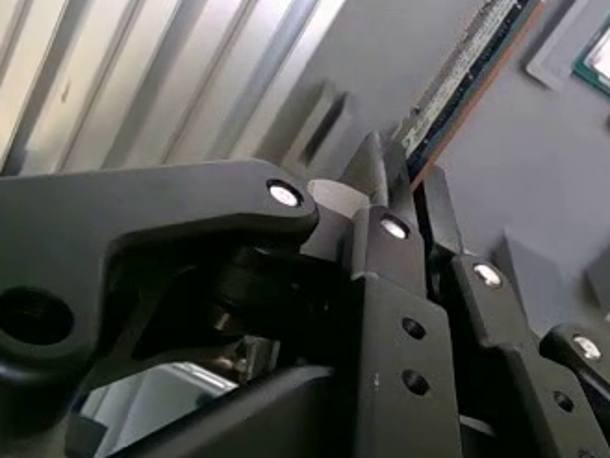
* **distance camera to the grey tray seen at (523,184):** 32.0 centimeters
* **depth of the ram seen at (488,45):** 13.6 centimeters
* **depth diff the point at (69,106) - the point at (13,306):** 26.1 centimeters
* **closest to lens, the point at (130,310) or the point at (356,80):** the point at (130,310)
